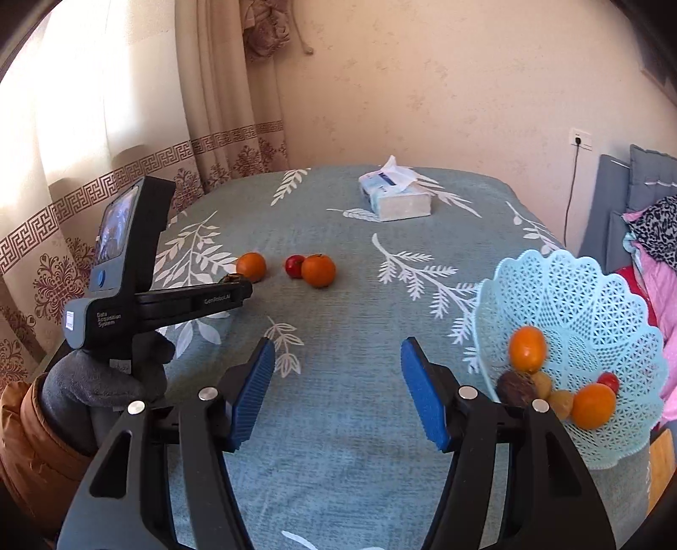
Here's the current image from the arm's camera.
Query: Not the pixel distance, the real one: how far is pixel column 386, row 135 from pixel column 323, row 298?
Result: 102.4 cm
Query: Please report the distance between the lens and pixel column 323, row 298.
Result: 27.8 cm
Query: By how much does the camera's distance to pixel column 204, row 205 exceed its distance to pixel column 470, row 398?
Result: 49.4 cm
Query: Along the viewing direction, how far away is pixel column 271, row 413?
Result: 17.6 cm
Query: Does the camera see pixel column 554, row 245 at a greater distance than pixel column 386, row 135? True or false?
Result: false
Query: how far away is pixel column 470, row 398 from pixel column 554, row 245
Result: 37.9 cm
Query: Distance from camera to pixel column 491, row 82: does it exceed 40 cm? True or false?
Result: true
